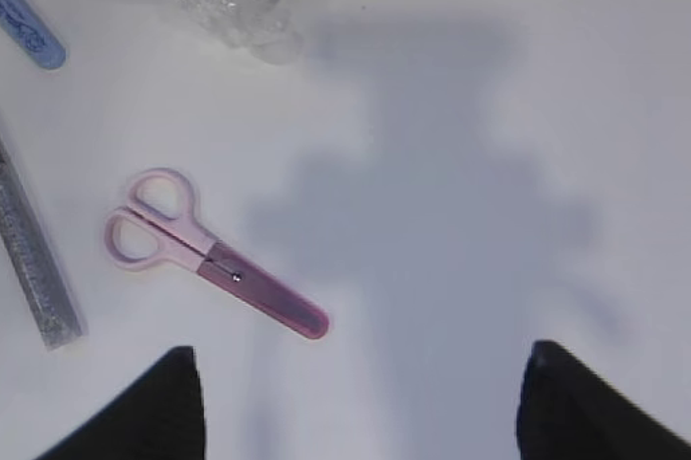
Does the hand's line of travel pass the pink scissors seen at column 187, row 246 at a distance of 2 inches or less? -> No
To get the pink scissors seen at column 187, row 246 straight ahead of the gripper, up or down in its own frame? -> Down
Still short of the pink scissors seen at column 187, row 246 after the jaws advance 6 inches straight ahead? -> Yes
